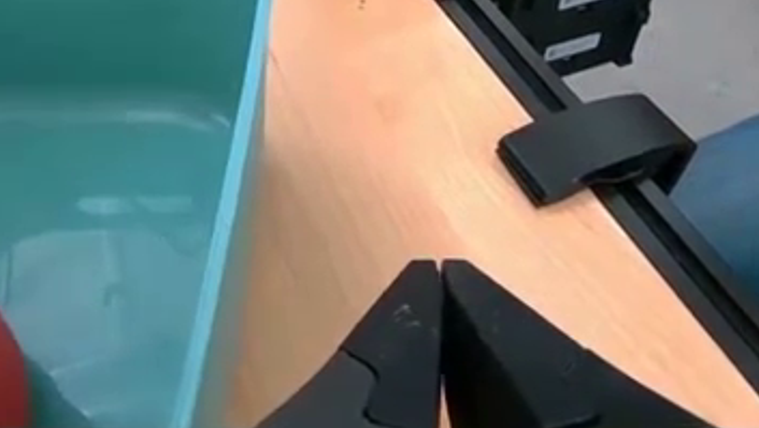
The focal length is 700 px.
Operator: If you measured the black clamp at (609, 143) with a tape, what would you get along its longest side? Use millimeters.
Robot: about 59 millimetres
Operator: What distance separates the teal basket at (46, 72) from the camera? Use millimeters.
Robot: about 222 millimetres
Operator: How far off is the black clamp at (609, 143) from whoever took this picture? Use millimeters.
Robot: about 211 millimetres
